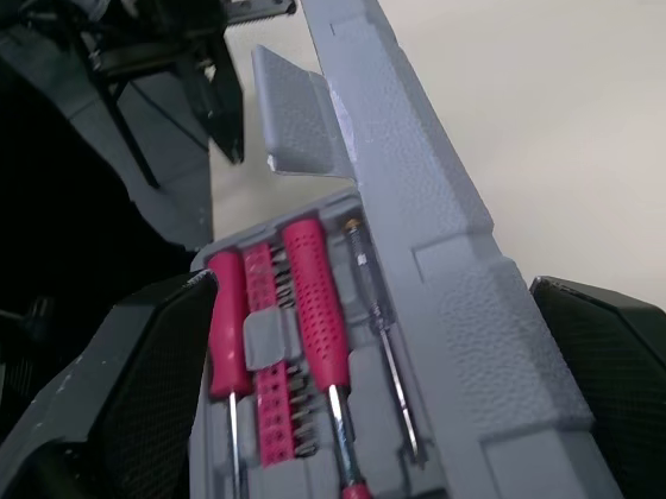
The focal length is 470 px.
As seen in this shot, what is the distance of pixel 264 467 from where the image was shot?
0.659 feet

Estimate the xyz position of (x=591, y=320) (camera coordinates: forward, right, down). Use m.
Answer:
(0.072, 0.041, 0.011)

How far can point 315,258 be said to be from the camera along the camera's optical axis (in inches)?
9.36

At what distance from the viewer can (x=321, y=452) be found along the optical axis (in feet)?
0.646

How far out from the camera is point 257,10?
0.867ft

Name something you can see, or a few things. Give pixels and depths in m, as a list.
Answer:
- lid [425,240]: 0.081 m

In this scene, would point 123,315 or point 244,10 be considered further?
point 244,10

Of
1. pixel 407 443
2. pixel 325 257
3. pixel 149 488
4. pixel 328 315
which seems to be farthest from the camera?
pixel 325 257

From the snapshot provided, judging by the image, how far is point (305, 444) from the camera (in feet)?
0.665

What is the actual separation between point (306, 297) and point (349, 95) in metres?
0.133

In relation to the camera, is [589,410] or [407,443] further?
[407,443]

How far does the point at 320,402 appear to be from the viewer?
8.24 inches

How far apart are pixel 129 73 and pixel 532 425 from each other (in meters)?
0.272

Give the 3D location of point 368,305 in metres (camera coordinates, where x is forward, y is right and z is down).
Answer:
(0.226, 0.017, 0.028)

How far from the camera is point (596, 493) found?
0.060 metres

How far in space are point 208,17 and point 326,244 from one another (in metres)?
0.136

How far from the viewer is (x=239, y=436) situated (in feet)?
0.715

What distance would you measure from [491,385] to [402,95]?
0.064m
